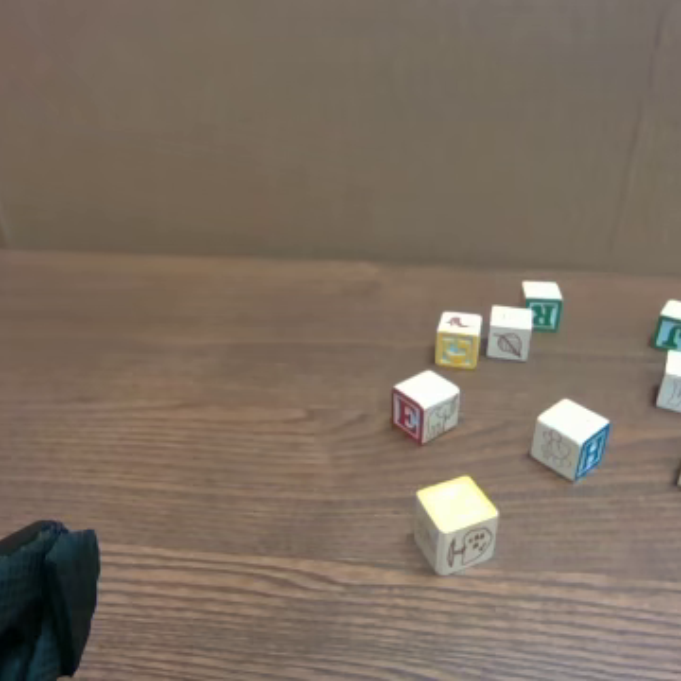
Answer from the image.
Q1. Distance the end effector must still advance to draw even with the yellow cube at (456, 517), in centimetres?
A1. 14.7

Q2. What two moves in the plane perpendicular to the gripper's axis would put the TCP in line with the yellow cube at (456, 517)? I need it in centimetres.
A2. right: 3.7 and down: 12.4

